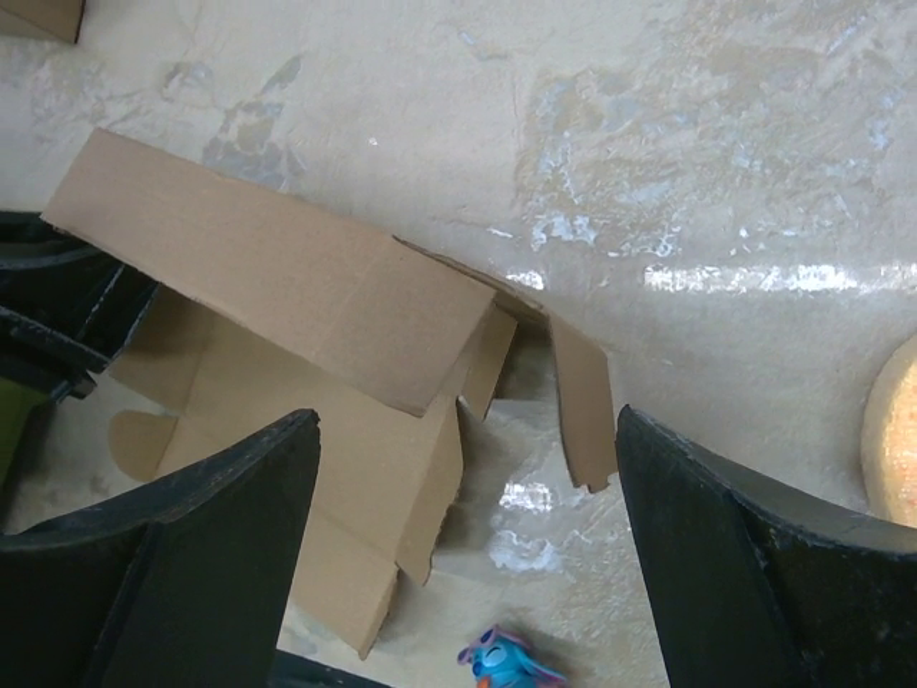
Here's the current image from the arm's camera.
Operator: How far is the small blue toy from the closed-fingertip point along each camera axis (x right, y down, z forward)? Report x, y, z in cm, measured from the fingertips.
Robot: (1.3, 11.2, 8.8)
